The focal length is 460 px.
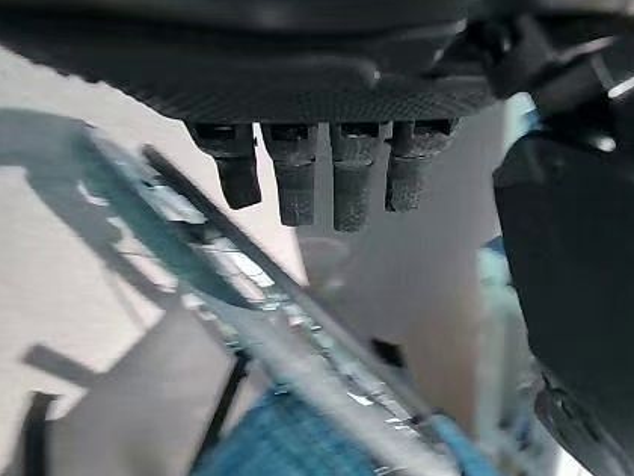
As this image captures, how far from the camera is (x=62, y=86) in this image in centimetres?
55.0

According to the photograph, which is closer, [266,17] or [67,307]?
[266,17]

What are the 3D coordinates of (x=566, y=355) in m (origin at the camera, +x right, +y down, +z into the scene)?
(0.045, 0.021, 0.080)

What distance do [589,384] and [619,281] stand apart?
2.6 centimetres

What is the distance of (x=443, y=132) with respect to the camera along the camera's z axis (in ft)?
0.41

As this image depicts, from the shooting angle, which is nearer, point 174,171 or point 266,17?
point 266,17

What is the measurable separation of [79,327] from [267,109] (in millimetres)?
668

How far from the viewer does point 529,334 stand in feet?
0.28

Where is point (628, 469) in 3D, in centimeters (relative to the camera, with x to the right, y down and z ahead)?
(5.8, 4.3, 7.9)

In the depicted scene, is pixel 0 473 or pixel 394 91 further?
pixel 0 473

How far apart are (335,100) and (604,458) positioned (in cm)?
8.4

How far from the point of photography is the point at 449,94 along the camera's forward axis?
0.07 metres

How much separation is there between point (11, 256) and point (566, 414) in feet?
2.13

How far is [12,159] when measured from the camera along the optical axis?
1.798 feet

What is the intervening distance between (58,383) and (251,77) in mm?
728

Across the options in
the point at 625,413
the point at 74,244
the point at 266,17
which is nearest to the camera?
the point at 266,17

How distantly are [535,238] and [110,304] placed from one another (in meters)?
0.67

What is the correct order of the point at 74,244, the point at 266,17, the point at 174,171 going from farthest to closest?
the point at 74,244 > the point at 174,171 > the point at 266,17

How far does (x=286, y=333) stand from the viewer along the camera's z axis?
0.496ft

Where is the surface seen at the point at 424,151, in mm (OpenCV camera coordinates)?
(31, -25, 134)

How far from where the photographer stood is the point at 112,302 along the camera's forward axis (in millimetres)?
652

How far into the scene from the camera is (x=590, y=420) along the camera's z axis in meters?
0.08

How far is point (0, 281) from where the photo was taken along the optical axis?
1.910ft
